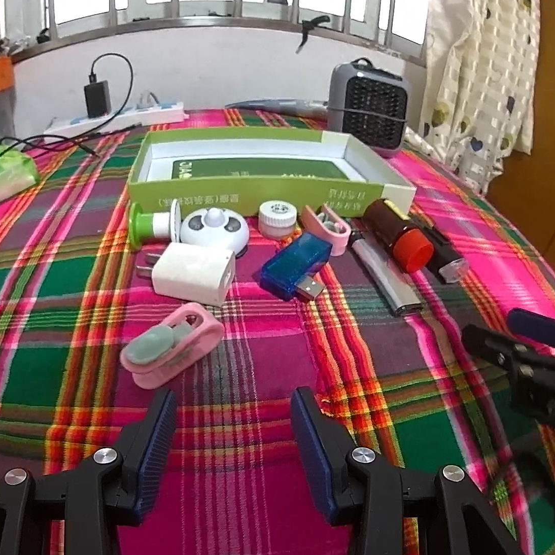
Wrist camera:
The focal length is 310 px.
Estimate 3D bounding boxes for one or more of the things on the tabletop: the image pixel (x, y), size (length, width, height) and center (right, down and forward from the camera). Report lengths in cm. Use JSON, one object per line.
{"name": "pink nail clipper", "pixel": [188, 334], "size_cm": [4.5, 2.2, 2.2], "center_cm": [-4.5, 3.2, 13.1]}

